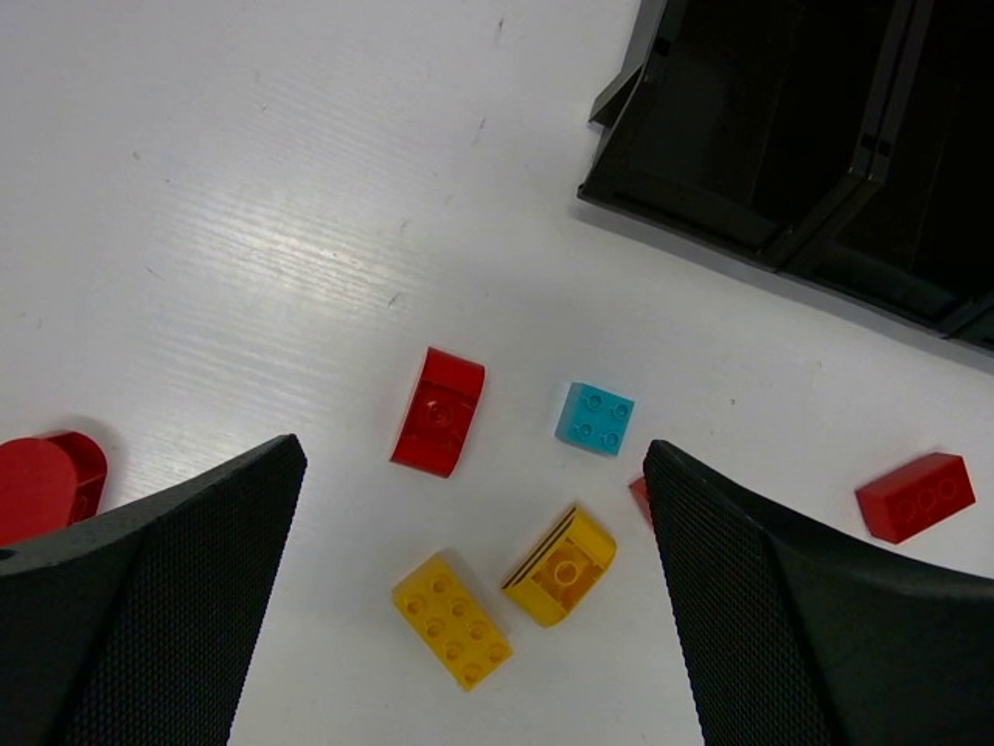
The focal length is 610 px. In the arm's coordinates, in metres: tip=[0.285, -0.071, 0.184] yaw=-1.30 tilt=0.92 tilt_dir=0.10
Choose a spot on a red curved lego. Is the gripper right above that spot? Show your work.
Red curved lego: at (438, 411)
Going straight down, the gripper lands at: (418, 419)
Error right in the picture ≈ 0.011 m
Error up in the picture ≈ 0.004 m
Picture right, in the arm's axes = (cos(yaw), sin(yaw)) = (cos(-1.30), sin(-1.30)) = (0.267, -0.964)
Picture up, in the arm's axes = (-sin(yaw), cos(yaw)) = (0.964, 0.267)
Move = error right × picture right + error up × picture up = 0.011 × (0.267, -0.964) + 0.004 × (0.964, 0.267) = (0.007, -0.010) m
New position = tip + move = (0.285, -0.071) + (0.007, -0.010) = (0.292, -0.081) m
Length of the move = √(0.007² + (-0.010)²) = 0.012 m
Lined up (within 0.02 m)? 0.012 < 0.02, so yes
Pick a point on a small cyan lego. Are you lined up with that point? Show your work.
Small cyan lego: at (595, 418)
Going straight down, the gripper lands at: (418, 419)
Error right in the picture ≈ 0.093 m
Error up in the picture ≈ 0.000 m
Picture right, in the arm's axes = (cos(yaw), sin(yaw)) = (cos(-1.30), sin(-1.30)) = (0.267, -0.964)
Picture up, in the arm's axes = (-sin(yaw), cos(yaw)) = (0.964, 0.267)
Move = error right × picture right + error up × picture up = 0.093 × (0.267, -0.964) + 0.000 × (0.964, 0.267) = (0.025, -0.090) m
New position = tip + move = (0.285, -0.071) + (0.025, -0.090) = (0.310, -0.161) m
Length of the move = √(0.025² + (-0.090)²) = 0.093 m
Lined up (within 0.02 m)? 0.093 ≥ 0.02, so no
